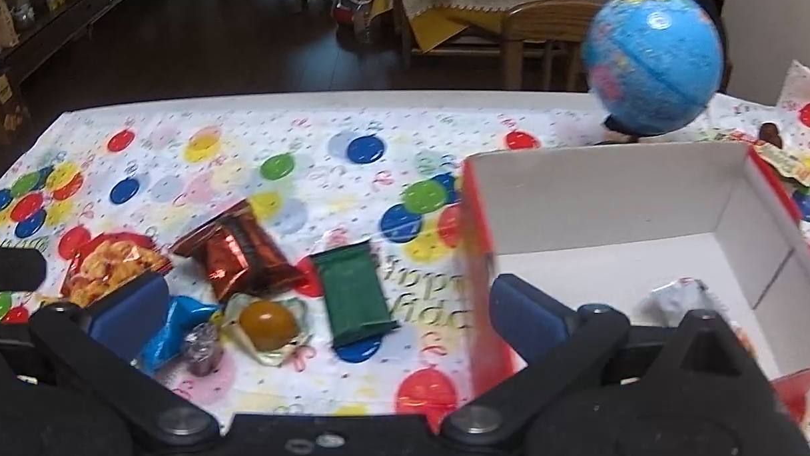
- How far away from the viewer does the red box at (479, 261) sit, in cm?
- 31.1 cm
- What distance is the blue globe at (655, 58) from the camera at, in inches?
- 13.5 in
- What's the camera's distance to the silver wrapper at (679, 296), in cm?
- 30.8 cm
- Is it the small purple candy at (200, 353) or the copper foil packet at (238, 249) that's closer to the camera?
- The small purple candy
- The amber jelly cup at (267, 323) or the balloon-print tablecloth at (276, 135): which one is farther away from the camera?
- The balloon-print tablecloth
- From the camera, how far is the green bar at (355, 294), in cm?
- 38.7 cm
